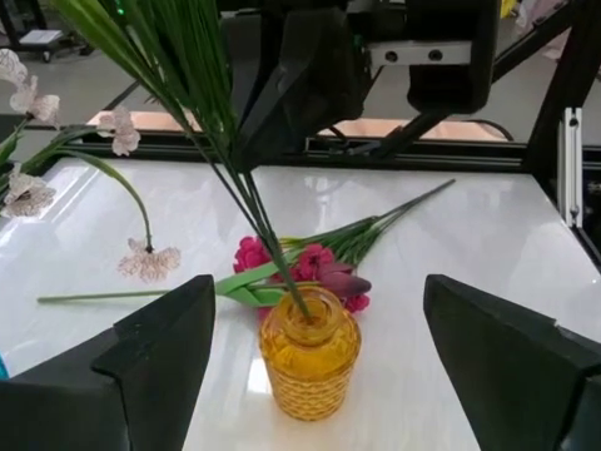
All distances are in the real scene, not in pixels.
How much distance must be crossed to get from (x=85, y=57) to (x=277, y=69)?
3880 millimetres

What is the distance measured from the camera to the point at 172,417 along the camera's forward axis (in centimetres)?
7.6

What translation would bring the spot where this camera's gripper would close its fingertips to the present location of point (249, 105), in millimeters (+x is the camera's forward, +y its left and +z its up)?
(78, 29, 76)

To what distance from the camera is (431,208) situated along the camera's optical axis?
1.749 feet

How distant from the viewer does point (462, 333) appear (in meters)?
0.09

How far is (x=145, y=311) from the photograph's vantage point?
80 mm

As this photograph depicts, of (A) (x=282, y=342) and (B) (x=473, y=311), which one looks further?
(A) (x=282, y=342)

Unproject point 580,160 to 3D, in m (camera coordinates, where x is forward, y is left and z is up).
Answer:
(0.515, -0.346, 0.080)

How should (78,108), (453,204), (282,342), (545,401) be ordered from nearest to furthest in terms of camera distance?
(545,401) → (282,342) → (453,204) → (78,108)

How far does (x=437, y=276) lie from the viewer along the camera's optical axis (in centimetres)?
10.4

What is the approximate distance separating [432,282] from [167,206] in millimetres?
483

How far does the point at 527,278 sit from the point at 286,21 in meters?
0.38

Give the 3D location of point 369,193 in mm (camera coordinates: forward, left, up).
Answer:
(559, -94, 44)

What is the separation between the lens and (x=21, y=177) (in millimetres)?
191

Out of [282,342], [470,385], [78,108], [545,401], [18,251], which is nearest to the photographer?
[545,401]

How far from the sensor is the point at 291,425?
12.27 inches

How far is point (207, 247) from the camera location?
0.47 metres

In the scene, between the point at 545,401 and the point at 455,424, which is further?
the point at 455,424

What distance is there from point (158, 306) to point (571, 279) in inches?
18.63

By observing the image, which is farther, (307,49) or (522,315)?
(307,49)

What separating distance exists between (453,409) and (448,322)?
274 millimetres

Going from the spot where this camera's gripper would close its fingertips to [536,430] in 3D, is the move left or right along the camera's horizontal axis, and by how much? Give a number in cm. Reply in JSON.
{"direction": "right", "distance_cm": 3.4}

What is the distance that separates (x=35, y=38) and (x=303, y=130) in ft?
13.35

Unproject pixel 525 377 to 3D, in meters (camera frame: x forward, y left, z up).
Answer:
(0.070, -0.038, -0.026)

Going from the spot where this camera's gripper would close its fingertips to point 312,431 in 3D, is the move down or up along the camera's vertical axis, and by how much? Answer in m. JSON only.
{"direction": "down", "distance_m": 0.137}

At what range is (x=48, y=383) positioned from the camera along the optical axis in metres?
0.05

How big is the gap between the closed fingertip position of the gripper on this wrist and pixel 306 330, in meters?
0.16
